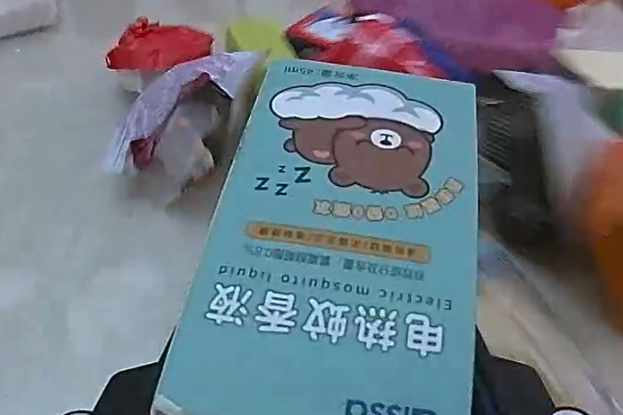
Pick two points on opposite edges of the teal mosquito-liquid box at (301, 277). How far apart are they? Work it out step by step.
Real size ≈ 4.7 cm
Edge pixels: (198, 263), (476, 303)
Apparent size = √((476 - 198)² + (303 - 263)²) = 281 px
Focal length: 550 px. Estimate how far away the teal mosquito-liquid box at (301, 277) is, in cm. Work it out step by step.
Depth = focal length · real size / apparent size = 550 · 4.7 / 281 = 9.2 cm
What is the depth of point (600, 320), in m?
0.227
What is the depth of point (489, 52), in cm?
31.0
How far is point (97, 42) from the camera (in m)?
0.351
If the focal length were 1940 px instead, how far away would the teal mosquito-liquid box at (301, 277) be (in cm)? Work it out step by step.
Depth = focal length · real size / apparent size = 1940 · 4.7 / 281 = 32.4 cm
